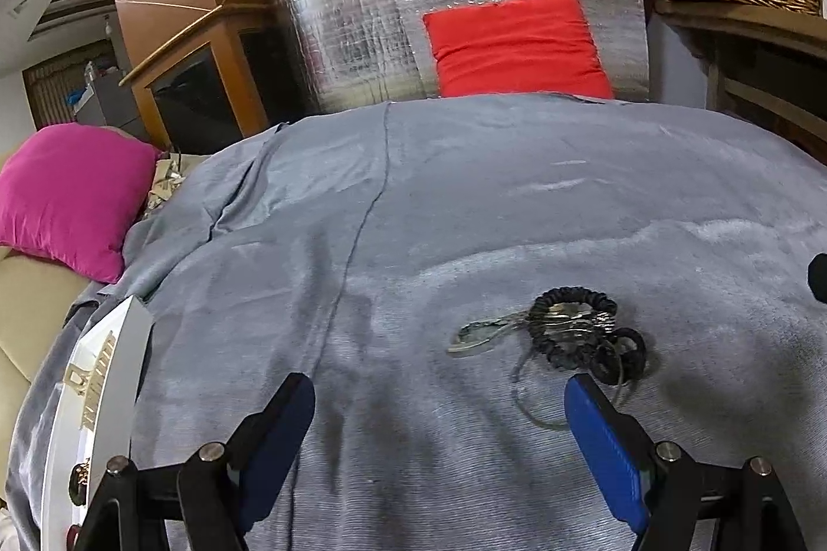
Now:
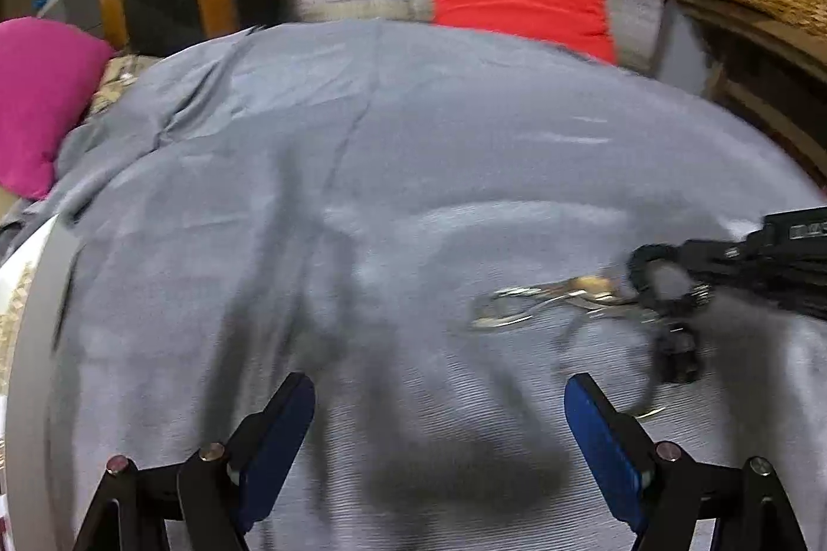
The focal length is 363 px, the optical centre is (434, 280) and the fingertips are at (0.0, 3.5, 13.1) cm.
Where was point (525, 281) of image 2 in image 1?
[495, 314]
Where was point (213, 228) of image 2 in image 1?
[263, 301]
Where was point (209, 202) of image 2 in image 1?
[260, 281]
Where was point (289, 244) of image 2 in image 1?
[319, 307]
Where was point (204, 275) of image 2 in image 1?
[256, 336]
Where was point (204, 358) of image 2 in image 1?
[255, 395]
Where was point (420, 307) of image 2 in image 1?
[418, 344]
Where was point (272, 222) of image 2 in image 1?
[306, 292]
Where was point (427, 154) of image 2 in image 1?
[429, 222]
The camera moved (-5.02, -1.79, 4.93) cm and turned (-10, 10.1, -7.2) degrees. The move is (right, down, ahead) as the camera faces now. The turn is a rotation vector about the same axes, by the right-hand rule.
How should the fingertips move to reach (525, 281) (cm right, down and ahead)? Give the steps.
Match in image 1: (495, 314)
Lens distortion: small
With the camera's turn undone = (495, 314) rotated by (10, -10.1, 7.2) degrees = (430, 254)
Parallax in x = 430 − 525 = -95 px
Pixels from centre = 430 − 434 = -4 px
Depth = (focal length × move right − pixels from centre × move ahead) ÷ parallax = (363 × (-5.02) − (-4) × 4.93) ÷ (-95) = (-1822.26 − (-19.72)) ÷ (-95) = -1802.54 ÷ (-95) = 19.0 cm
Right of the camera = (x − centre x) × depth ÷ focal length = (525 − 434) × 19.0 ÷ 363 = 4.8 cm
Down from the camera = (y − centre y) × depth ÷ focal length = (281 − 280) × 19.0 ÷ 363 = 0.1 cm
From the fingertips = (right, down, depth) − fingertips = (4.8, 0.1, 19.0) − (0.0, 3.5, 13.1) = (4.8, -3.4, 5.9) cm
Between the fingers? no
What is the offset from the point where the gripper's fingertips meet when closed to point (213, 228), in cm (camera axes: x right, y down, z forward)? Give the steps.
Match in image 1: (263, 301)
Lens distortion: too large to triangulate
Estimated depth ≈ 22.6 cm
Right of the camera ≈ -16.1 cm
Down from the camera ≈ -3.7 cm
From the fingertips = (right, down, depth) − fingertips = (-16.1, -3.7, 22.6) − (0.0, 3.5, 13.1) = (-16.1, -7.2, 9.5) cm
Between the fingers? no
